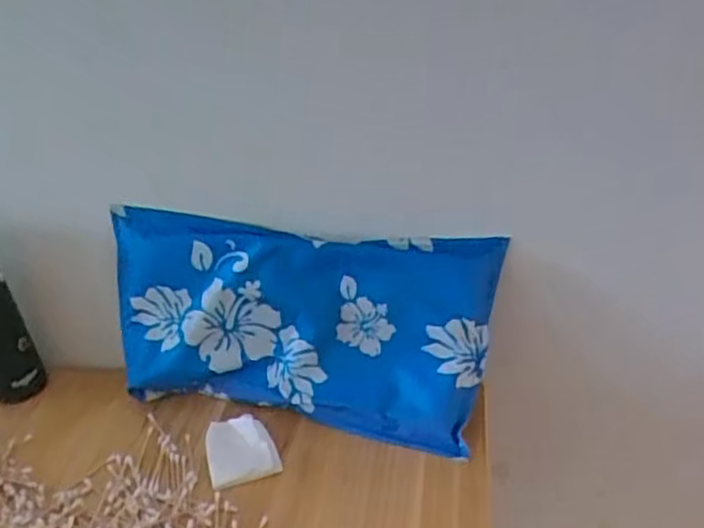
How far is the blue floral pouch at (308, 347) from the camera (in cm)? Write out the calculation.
Edge pixels: (119, 314), (490, 344)
True size ≈ 36.2 cm
Size in the image = √((490 - 119)² + (344 - 314)²) = 372 px
Focal length ≈ 700 px
Distance from the camera = focal length × true size / size in the image = 700 × 36.2 / 372 = 68.1 cm
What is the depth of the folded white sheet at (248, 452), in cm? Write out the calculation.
Edge pixels: (207, 463), (276, 446)
True size ≈ 6.7 cm
Size in the image = √((276 - 207)² + (463 - 446)²) = 71 px
Distance from the camera = focal length × true size / size in the image = 700 × 6.7 / 71 = 66.1 cm
